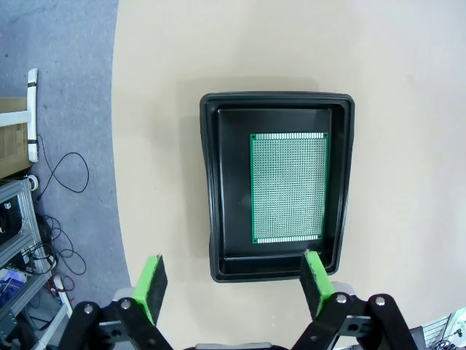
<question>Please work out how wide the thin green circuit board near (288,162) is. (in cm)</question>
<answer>Probably around 7.9 cm.</answer>
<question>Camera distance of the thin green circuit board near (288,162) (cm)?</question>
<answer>25.7 cm.</answer>
